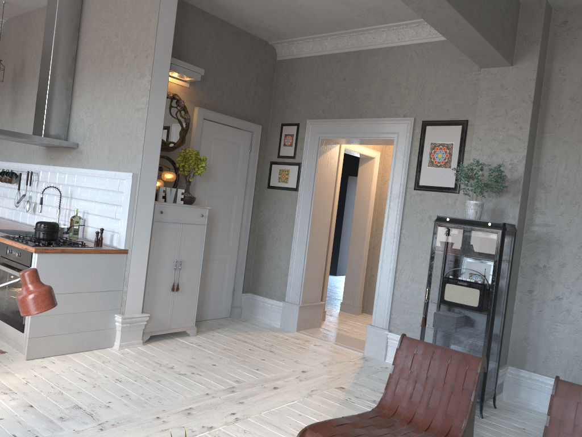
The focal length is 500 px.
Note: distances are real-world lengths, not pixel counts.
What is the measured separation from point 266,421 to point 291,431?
20 centimetres

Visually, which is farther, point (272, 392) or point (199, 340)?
point (199, 340)

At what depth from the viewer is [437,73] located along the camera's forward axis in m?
4.82

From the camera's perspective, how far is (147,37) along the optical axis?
4376 millimetres

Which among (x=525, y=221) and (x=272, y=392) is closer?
(x=272, y=392)

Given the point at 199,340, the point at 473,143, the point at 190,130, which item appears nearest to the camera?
the point at 473,143

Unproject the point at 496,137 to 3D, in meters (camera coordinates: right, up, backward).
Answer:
(1.55, 0.68, -4.23)

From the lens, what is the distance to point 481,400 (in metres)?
3.77

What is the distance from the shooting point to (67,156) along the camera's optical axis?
5.13m

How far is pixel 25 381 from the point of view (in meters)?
3.41

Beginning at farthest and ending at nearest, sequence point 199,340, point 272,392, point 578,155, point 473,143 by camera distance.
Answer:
1. point 199,340
2. point 473,143
3. point 578,155
4. point 272,392

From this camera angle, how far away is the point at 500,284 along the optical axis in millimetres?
3811

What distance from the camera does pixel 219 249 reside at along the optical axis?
5.70 m

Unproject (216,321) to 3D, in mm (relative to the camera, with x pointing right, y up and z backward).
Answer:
(-1091, -1167, -5726)

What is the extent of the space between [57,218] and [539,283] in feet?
14.6

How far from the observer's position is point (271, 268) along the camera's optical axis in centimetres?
597

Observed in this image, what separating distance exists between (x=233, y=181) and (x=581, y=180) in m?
3.52

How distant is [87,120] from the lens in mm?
4928

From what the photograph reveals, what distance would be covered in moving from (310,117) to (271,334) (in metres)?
2.46

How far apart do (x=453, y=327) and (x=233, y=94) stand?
3447mm

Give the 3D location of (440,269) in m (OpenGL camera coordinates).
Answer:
(1.02, -0.41, -4.03)

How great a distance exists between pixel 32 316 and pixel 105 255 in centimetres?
70

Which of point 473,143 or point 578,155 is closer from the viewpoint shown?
point 578,155
